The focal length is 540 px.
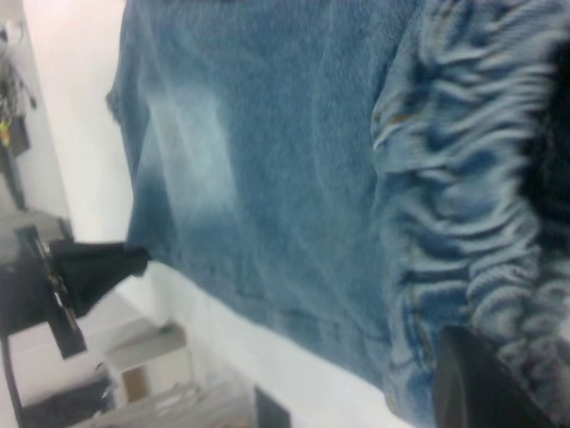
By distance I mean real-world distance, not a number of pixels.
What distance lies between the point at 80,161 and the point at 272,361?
44.6 centimetres

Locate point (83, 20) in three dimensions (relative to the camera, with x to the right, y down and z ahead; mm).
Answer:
(-190, -191, 527)

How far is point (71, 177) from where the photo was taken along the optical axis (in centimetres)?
75.3

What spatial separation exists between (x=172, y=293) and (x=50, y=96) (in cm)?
41.0

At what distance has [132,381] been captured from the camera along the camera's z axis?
332.9cm

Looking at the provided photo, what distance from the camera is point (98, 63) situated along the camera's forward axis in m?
0.518

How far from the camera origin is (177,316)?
0.493 meters

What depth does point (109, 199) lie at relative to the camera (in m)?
0.601

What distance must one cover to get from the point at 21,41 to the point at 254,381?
160.5 centimetres

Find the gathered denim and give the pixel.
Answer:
[463, 178]

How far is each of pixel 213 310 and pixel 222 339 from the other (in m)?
0.023

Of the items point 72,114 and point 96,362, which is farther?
point 96,362

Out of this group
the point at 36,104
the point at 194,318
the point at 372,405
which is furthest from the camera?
the point at 36,104

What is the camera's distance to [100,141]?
1.896 ft

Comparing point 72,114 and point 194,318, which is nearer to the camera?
point 194,318

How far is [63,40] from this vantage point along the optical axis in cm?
61.2

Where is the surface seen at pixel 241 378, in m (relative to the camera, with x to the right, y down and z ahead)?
(-0.028, 0.117, 0.397)

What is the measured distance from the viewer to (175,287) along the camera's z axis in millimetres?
480
